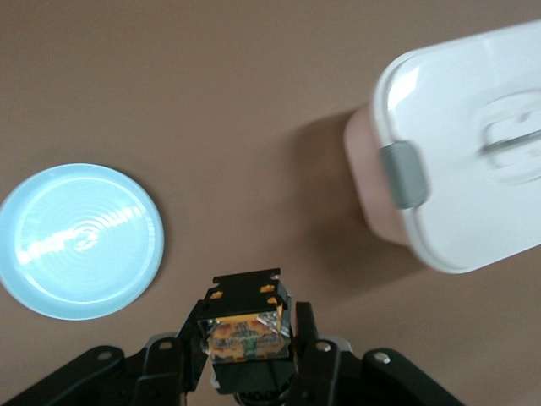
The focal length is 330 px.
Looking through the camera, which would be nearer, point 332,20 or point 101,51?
point 101,51

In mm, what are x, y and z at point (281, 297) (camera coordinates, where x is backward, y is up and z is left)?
(-131, -36, -3)

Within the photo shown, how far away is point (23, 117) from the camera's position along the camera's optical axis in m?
0.392

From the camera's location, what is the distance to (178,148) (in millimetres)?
428

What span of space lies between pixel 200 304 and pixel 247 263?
29.9cm

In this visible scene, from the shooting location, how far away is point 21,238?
1.252ft

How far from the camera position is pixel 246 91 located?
1.470 ft

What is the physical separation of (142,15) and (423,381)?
1.617 feet

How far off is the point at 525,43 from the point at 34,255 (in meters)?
0.611

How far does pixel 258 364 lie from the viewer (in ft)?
0.421

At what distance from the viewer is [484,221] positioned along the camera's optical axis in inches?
13.47

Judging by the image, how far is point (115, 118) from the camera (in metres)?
0.413

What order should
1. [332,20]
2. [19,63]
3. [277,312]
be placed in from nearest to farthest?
[277,312], [19,63], [332,20]

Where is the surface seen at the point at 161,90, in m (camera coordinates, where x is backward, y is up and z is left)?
(-0.426, 0.151, 0.145)

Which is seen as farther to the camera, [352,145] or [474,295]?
[474,295]

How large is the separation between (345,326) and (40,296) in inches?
15.49

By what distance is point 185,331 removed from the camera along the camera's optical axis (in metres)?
0.129
